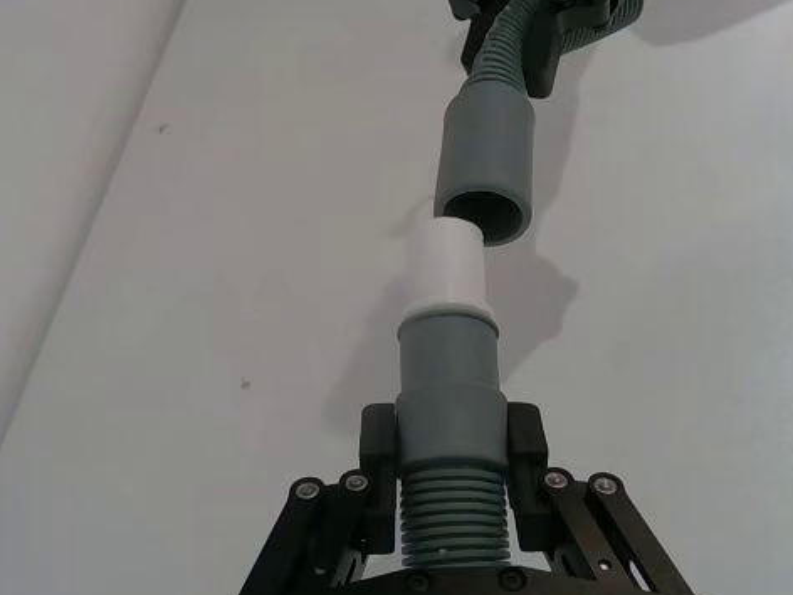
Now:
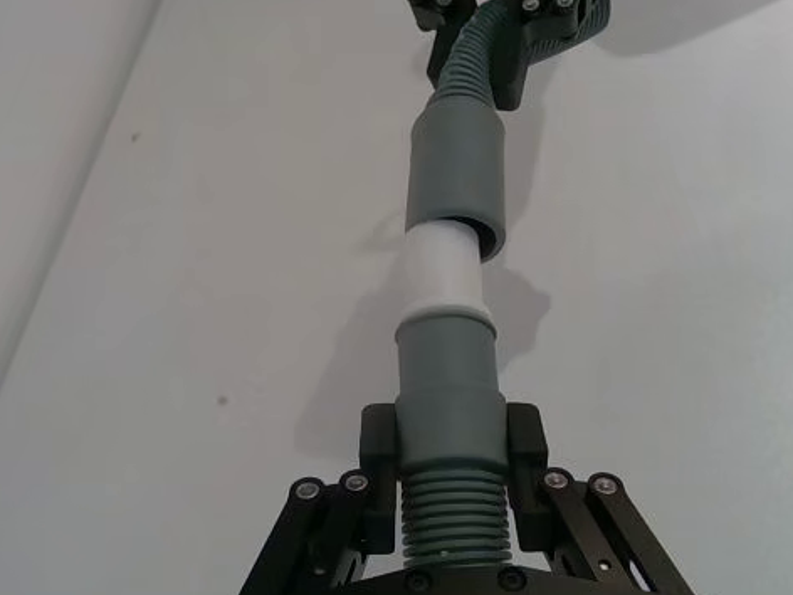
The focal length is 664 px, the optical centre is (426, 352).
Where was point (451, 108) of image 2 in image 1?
[483, 92]
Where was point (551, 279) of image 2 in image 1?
[575, 268]
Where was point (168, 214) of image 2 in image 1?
[198, 201]
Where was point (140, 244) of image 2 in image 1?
[170, 230]
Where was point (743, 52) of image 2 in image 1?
[768, 46]
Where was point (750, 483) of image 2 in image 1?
[767, 466]
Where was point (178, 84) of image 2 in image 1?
[207, 74]
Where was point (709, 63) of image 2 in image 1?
[734, 56]
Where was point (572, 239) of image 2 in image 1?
[595, 229]
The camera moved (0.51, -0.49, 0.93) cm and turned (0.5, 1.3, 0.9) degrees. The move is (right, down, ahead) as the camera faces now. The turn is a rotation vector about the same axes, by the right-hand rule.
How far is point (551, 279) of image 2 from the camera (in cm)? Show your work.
Same point in image 1: (575, 268)
Lens distortion: small
Without the rotation = (575, 268) rotated by (-0.5, -1.3, -0.9) degrees = (558, 272)
Disparity in x = 558 - 551 = 7 px, too small to triangulate
Depth by eye ≈ 34.2 cm
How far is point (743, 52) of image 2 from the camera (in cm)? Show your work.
Same point in image 1: (768, 46)
Lens distortion: small
Without the rotation = (768, 46) rotated by (-0.5, -1.3, -0.9) degrees = (743, 51)
Disparity in y = 51 - 52 = -1 px, too small to triangulate
Depth by eye ≈ 39.8 cm
